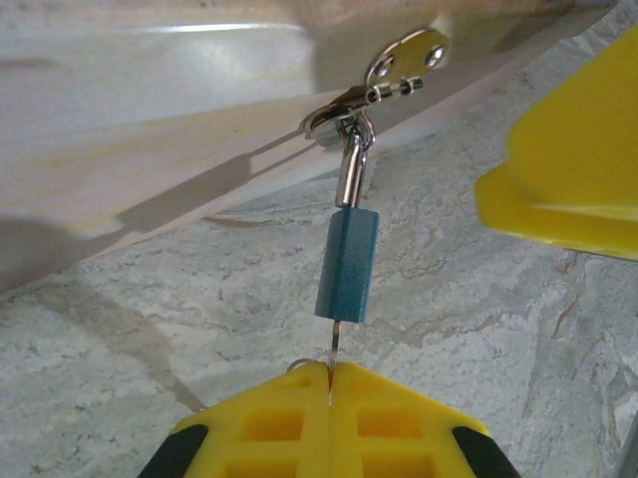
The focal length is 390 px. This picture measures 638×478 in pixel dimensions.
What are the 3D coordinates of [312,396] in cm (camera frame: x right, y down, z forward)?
(-0.2, 3.0, 7.4)

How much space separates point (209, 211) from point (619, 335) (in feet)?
0.771

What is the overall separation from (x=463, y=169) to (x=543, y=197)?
142 millimetres

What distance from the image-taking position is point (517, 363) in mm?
173

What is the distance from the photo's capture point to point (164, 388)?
10.5 cm

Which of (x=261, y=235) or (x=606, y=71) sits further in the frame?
(x=261, y=235)

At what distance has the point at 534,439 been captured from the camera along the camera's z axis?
0.163 m

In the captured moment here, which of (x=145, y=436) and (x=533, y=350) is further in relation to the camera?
(x=533, y=350)

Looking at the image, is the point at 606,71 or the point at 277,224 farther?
the point at 277,224

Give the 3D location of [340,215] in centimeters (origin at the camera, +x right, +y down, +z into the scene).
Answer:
(0.4, -0.5, 8.6)

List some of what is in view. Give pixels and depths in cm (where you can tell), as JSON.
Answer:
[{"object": "key", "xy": [335, 344]}, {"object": "padlock", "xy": [347, 264], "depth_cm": 8.3}, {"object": "clasp", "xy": [384, 80], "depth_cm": 8.1}]

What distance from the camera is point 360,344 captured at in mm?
138

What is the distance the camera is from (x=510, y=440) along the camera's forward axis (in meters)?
0.157

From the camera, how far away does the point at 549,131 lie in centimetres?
6.3

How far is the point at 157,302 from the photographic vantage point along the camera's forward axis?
0.363 ft

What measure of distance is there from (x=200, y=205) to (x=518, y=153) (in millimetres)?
80

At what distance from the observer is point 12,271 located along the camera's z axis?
0.284 feet
